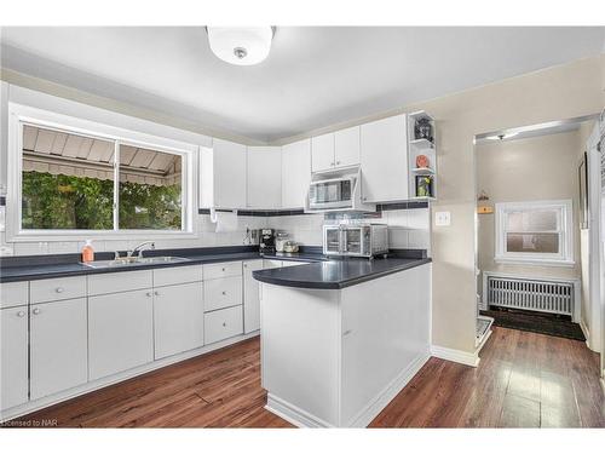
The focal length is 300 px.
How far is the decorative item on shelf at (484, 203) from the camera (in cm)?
448.8
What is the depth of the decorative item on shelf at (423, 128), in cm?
272.5
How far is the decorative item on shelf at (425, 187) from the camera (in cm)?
270.7
